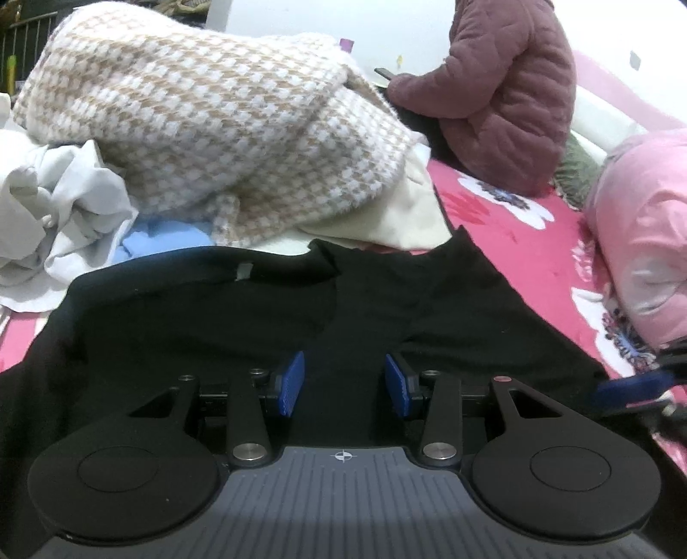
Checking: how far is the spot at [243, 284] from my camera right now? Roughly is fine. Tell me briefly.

The estimated depth of the spot at [243, 284] from the camera is 19 cm.

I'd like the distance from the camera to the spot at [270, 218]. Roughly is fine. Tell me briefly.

The distance from the camera to the spot at [270, 218] is 24 cm.

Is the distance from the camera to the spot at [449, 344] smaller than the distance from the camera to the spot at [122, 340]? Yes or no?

no

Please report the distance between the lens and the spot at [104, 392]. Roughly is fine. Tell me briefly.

The spot at [104, 392] sits 11 cm from the camera.

